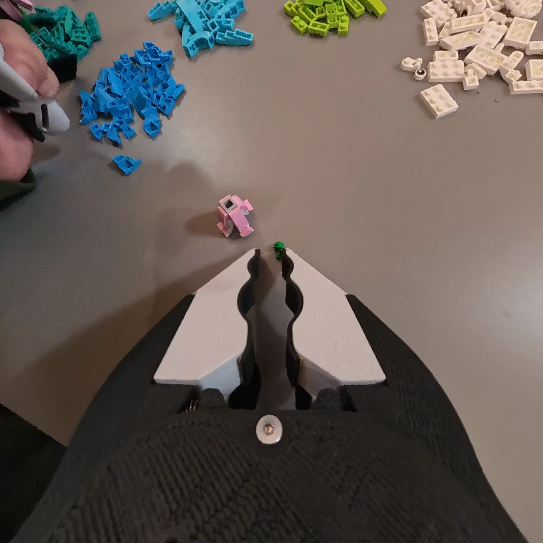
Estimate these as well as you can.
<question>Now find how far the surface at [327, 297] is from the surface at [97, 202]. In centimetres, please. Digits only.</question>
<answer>19</answer>
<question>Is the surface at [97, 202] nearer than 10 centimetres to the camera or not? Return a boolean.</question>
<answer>false</answer>
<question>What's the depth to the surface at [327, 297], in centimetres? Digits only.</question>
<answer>9</answer>
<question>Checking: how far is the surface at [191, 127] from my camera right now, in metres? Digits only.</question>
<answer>0.19</answer>
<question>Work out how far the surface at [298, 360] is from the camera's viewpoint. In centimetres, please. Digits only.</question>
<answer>7</answer>
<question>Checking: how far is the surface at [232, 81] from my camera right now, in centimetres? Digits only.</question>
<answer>19</answer>
